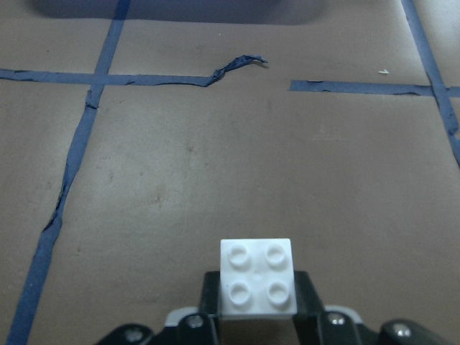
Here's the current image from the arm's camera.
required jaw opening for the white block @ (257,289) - 0.031m
